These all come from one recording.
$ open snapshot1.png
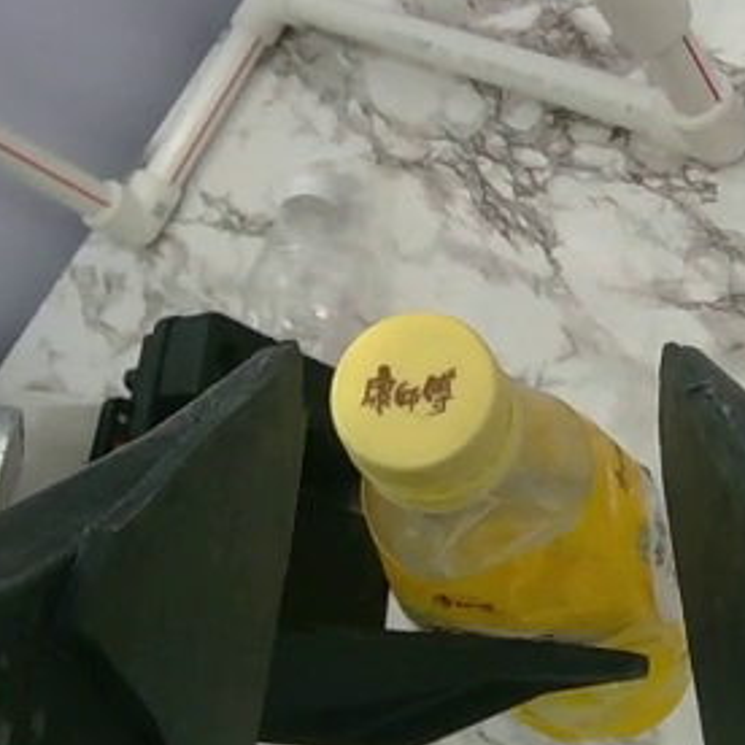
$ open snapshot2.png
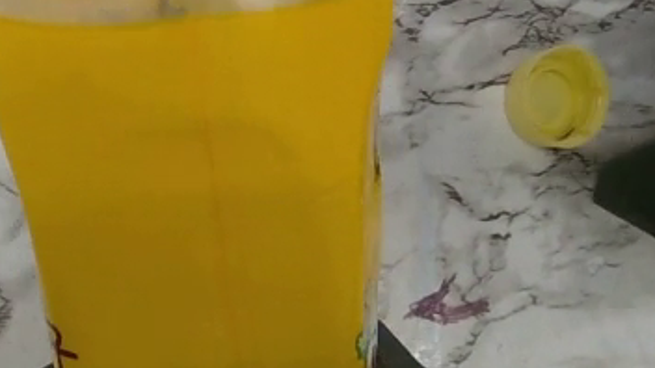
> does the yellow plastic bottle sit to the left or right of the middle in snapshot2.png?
left
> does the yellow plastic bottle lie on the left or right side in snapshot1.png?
right
